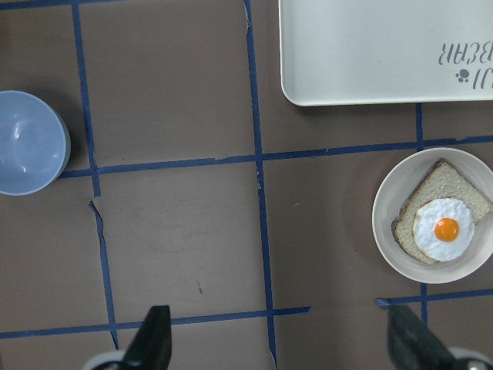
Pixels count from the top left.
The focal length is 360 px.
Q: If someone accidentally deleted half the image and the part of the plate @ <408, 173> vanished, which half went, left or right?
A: right
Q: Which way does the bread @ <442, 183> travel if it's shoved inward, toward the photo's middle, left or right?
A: left
